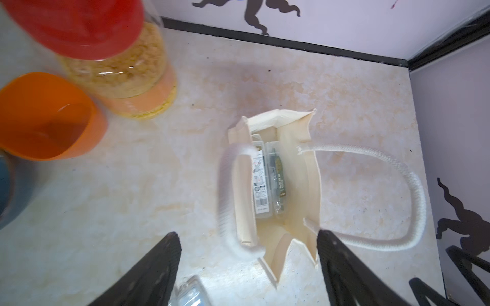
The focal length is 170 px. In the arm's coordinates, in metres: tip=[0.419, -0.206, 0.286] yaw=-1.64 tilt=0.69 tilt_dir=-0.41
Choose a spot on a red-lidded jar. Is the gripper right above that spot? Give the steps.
Red-lidded jar: pixel (80, 27)
Going straight down, the gripper lands at: (211, 198)
Error right in the image ≈ -0.134 m
Error up in the image ≈ 0.157 m
Image right, in the arm's axes = (cos(yaw), sin(yaw)) = (cos(-1.64), sin(-1.64)) = (-0.069, -0.998)
Image up, in the arm's axes = (-sin(yaw), cos(yaw)) = (0.998, -0.069)
Move = error right × image right + error up × image up = -0.134 × (-0.069, -0.998) + 0.157 × (0.998, -0.069) = (0.166, 0.123) m
Goal = tip + move = (0.419, -0.206) + (0.166, 0.123) = (0.585, -0.083) m
Distance to move = √(0.166² + 0.123²) = 0.207 m
Lined up (within 0.02 m)? 0.207 ≥ 0.02, so no
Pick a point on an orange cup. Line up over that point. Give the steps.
Orange cup: pixel (44, 119)
Going straight down, the gripper lands at: (211, 198)
Error right in the image ≈ -0.282 m
Error up in the image ≈ 0.128 m
Image right, in the arm's axes = (cos(yaw), sin(yaw)) = (cos(-1.64), sin(-1.64)) = (-0.069, -0.998)
Image up, in the arm's axes = (-sin(yaw), cos(yaw)) = (0.998, -0.069)
Move = error right × image right + error up × image up = -0.282 × (-0.069, -0.998) + 0.128 × (0.998, -0.069) = (0.147, 0.273) m
Goal = tip + move = (0.419, -0.206) + (0.147, 0.273) = (0.566, 0.067) m
Distance to move = √(0.147² + 0.273²) = 0.310 m
Lined up before moving (within 0.02 m)? 0.310 ≥ 0.02, so no
